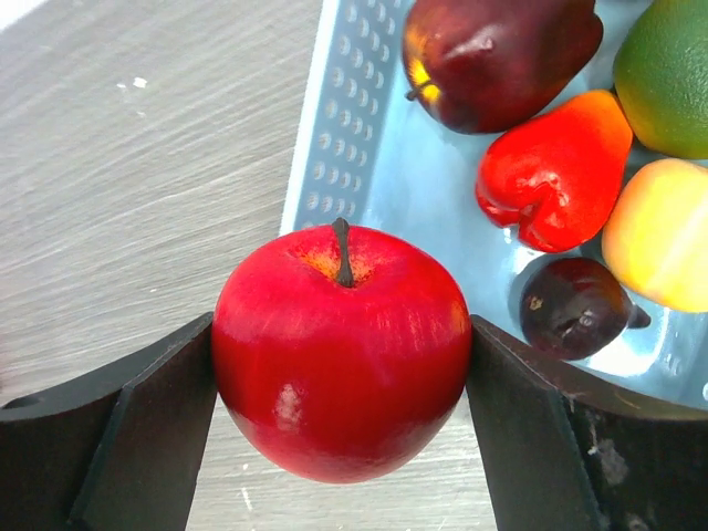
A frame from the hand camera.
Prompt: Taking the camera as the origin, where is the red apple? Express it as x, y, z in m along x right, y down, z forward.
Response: (-0.001, 0.014, 0.102)

